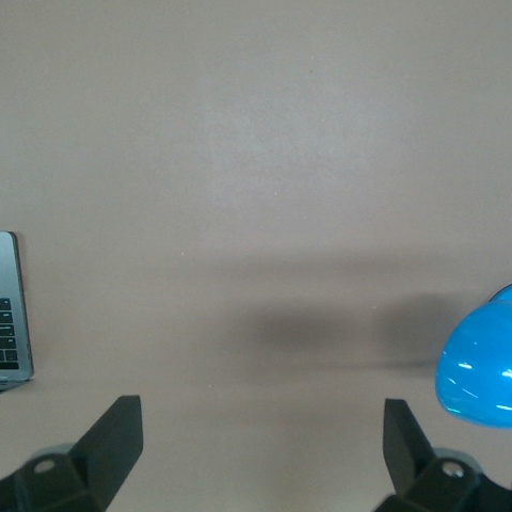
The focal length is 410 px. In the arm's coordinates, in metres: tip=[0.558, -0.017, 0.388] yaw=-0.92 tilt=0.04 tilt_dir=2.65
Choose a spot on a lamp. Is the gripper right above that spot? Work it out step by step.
Lamp: pixel (506, 376)
Where the gripper would land: (293, 263)
Offset right in the image ≈ 0.171 m
Offset up in the image ≈ -0.055 m
Image right, in the arm's axes = (cos(yaw), sin(yaw)) = (cos(-0.92), sin(-0.92)) = (0.606, -0.796)
Image up, in the arm's axes = (-sin(yaw), cos(yaw)) = (0.796, 0.606)
Move = offset right × image right + offset up × image up = 0.171 × (0.606, -0.796) + (-0.055) × (0.796, 0.606) = (0.060, -0.169) m
New position = tip + move = (0.558, -0.017) + (0.060, -0.169) = (0.618, -0.186) m
Distance to move = √(0.060² + (-0.169)²) = 0.179 m
Lined up (within 0.02 m)? 0.179 ≥ 0.02, so no
